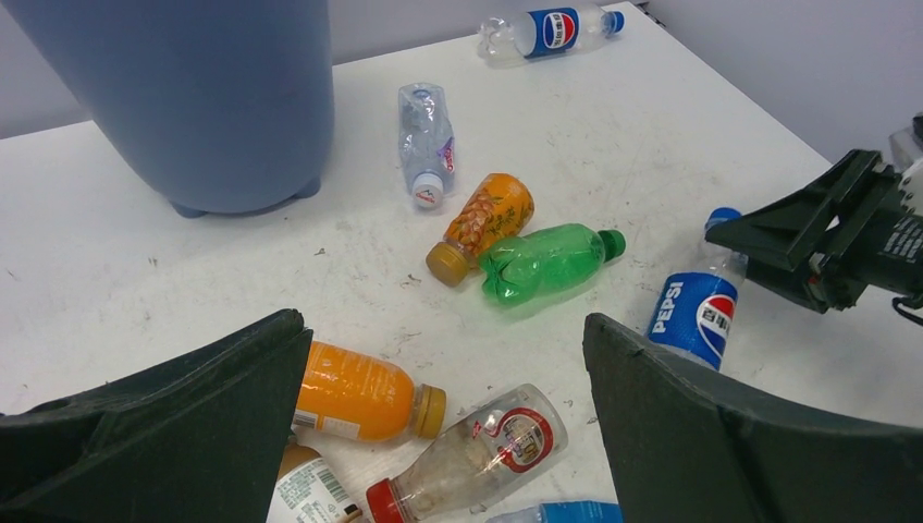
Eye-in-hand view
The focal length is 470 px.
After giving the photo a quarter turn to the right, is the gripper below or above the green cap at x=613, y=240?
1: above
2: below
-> 1: above
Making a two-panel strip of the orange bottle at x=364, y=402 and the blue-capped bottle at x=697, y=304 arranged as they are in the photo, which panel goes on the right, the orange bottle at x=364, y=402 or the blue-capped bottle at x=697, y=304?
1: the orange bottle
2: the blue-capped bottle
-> 2: the blue-capped bottle
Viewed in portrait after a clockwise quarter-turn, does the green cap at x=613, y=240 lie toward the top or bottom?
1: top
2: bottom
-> 2: bottom
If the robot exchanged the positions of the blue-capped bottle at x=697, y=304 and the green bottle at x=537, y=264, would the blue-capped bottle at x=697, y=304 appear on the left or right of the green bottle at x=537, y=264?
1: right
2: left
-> 2: left
